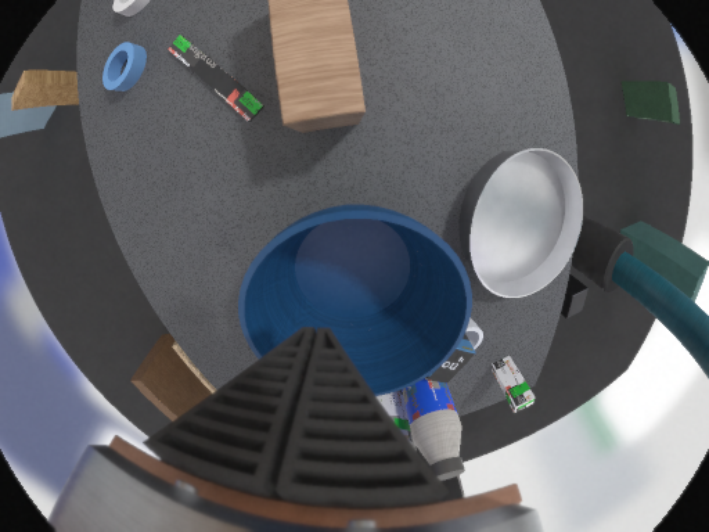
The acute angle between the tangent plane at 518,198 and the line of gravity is 90 degrees.
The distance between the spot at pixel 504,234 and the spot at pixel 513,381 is 198mm.
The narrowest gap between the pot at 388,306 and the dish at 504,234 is 33mm.
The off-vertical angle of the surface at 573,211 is 6 degrees.
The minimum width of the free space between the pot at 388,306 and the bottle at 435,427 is 47mm.
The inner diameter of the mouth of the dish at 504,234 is 139mm.
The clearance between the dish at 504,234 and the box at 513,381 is 130mm.
